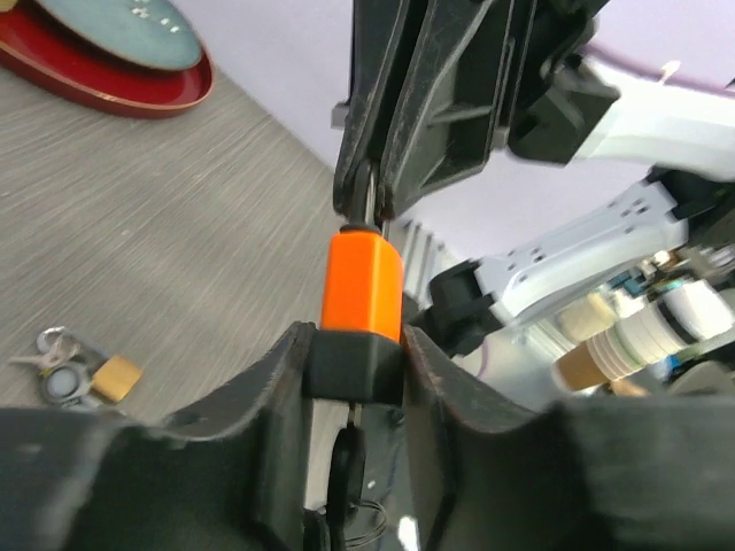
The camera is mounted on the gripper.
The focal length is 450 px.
3D distance between the point at (482, 196) and the point at (385, 488) (centimetres): 52.1
more distant of the point at (385, 488) / the point at (538, 359): point at (538, 359)
the point at (482, 196) distance to camera (centimetres): 78.4
